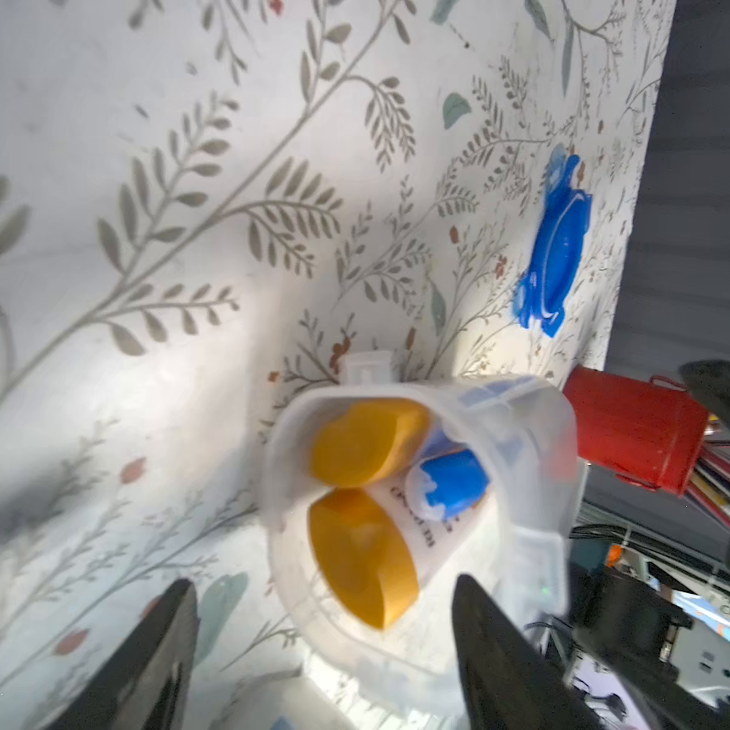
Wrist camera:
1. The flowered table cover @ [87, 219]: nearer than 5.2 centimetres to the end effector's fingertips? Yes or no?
No.
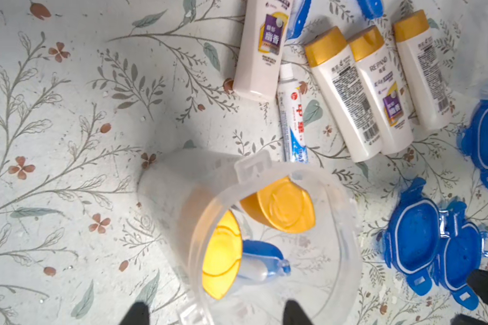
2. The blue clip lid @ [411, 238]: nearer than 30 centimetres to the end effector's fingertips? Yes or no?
No.
